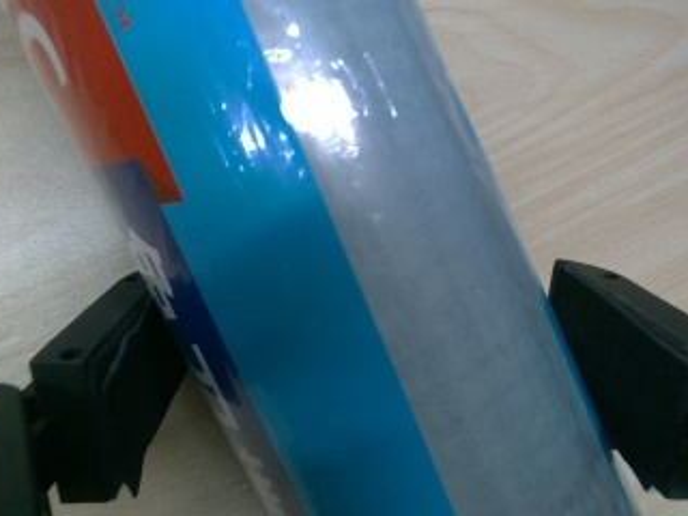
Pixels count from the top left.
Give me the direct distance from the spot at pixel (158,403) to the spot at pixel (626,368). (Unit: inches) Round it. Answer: 3 inches
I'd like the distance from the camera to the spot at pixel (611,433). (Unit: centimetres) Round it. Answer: 8 centimetres
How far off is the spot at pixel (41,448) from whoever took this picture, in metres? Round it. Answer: 0.06 metres
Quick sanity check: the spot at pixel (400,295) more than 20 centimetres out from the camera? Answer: nope
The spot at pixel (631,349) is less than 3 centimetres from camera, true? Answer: nope
